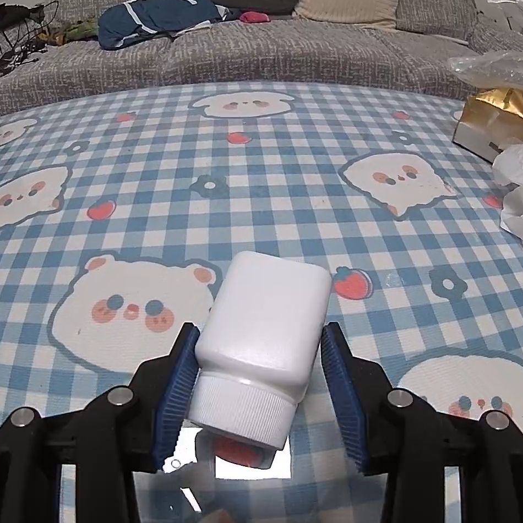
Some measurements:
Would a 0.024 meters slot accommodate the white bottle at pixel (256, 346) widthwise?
no
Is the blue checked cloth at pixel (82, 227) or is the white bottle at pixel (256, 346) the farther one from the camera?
blue checked cloth
